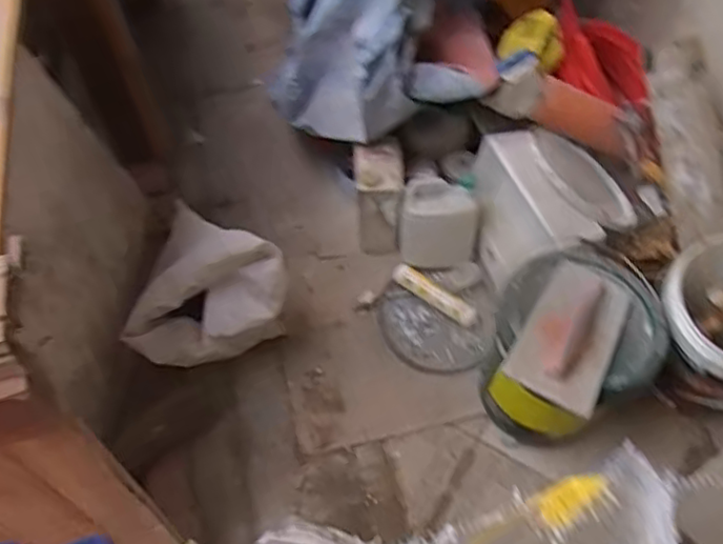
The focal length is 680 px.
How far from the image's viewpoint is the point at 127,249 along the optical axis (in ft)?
5.149

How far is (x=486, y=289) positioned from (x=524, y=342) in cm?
46.5

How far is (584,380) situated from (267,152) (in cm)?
110.7

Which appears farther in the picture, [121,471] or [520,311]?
[520,311]

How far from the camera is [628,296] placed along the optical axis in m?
1.240

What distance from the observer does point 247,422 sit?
147.6 centimetres

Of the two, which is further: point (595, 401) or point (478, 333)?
point (478, 333)

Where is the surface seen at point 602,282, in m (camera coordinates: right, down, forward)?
(0.436, 0.019, 1.219)

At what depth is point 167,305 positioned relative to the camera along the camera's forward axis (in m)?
1.435

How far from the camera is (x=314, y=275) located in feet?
5.521

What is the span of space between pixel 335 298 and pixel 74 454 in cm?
91.2

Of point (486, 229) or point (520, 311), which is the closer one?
point (520, 311)

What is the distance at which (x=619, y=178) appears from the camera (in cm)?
155.4

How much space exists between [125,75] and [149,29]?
0.847 ft

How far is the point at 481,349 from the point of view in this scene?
1541mm

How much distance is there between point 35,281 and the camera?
1296mm

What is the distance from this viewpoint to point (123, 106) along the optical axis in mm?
1982

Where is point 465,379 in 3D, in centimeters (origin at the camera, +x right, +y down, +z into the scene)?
(23.2, 24.0, 151.4)

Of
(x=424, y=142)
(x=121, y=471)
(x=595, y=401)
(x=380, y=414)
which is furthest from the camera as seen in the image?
(x=424, y=142)

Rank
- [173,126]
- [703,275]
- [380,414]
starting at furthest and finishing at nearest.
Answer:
1. [173,126]
2. [380,414]
3. [703,275]

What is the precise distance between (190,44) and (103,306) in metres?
1.052

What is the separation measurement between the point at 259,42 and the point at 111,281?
0.999 m

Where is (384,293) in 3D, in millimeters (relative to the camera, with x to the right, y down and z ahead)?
(55, 51, 1629)
